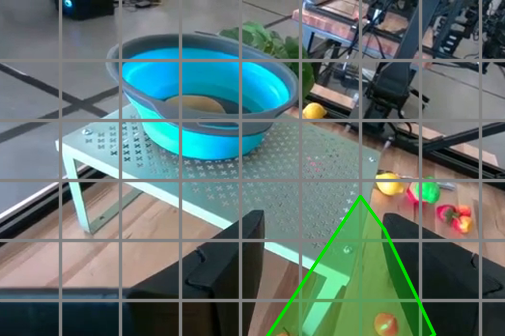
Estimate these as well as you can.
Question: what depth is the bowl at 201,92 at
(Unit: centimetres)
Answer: About 41.7 cm

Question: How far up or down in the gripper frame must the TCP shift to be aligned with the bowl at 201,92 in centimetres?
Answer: 1.9 cm up

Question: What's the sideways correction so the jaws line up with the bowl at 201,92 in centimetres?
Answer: 13.6 cm to the left

